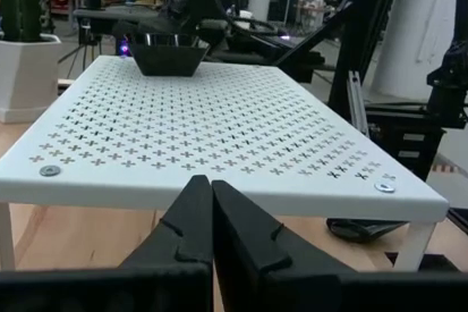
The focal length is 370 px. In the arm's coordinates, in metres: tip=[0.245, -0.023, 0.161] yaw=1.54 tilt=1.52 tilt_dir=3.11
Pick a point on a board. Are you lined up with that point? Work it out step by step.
Board: at (211, 117)
Where the gripper would land if it went straight down: below the picture
Gap right in the picture ≈ 0.015 m
Gap up in the picture ≈ 0.171 m
Picture right, in the arm's axes = (cos(yaw), sin(yaw)) = (cos(1.54), sin(1.54)) = (0.031, 1.000)
Picture up, in the arm's axes = (-sin(yaw), cos(yaw)) = (-1.000, 0.031)
Move = gap right * picture right + gap up * picture up = 0.015 * (0.031, 1.000) + 0.171 * (-1.000, 0.031) = (-0.171, 0.020) m
Target = tip + move = (0.245, -0.023) + (-0.171, 0.020) = (0.074, -0.003) m
Length of the move = sqrt((-0.171)^2 + 0.020^2) = 0.172 m
Lined up (within 0.02 m)? 0.172 >= 0.02, so no
